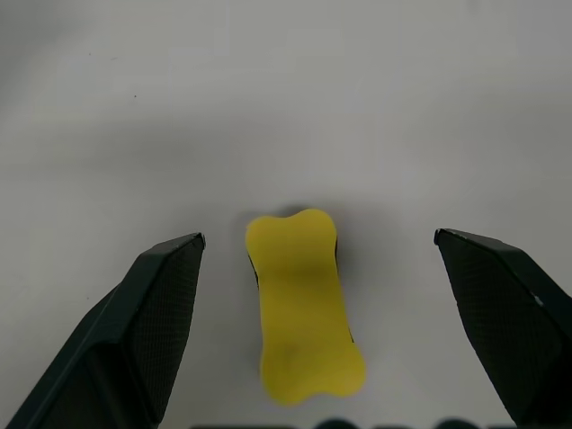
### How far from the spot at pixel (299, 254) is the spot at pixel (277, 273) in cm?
They're about 1.2cm apart.

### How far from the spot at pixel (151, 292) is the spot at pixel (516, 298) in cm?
They're about 7.1cm apart.

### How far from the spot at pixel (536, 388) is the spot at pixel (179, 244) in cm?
They're about 8.0cm apart.

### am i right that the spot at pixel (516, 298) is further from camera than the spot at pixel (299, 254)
no

